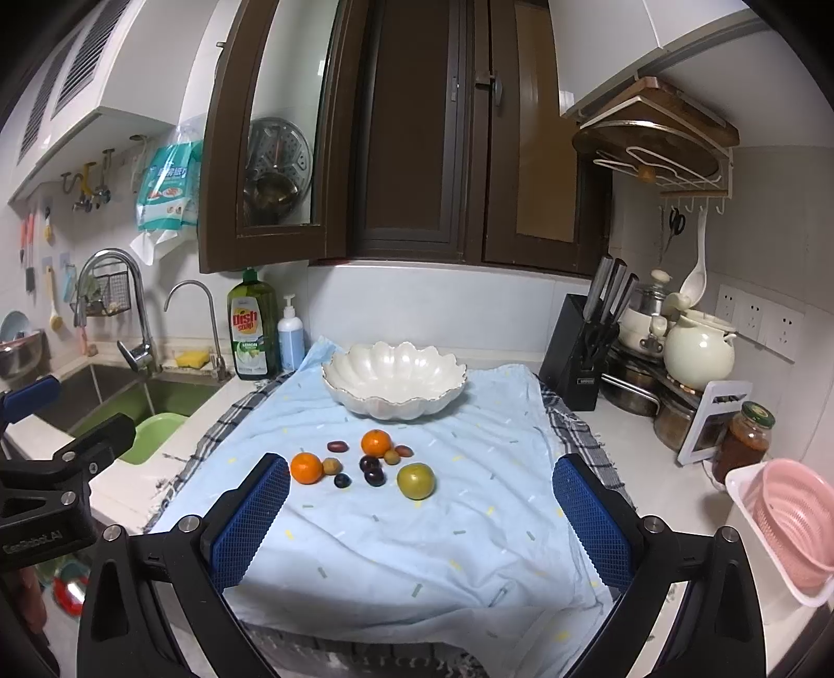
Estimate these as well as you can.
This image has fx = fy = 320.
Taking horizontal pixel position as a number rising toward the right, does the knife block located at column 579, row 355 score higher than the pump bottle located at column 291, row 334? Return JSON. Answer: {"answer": "yes"}
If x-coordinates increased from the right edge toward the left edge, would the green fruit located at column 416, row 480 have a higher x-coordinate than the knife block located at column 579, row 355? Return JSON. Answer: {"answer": "yes"}
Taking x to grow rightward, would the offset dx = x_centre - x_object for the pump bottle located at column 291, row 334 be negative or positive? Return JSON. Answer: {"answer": "positive"}
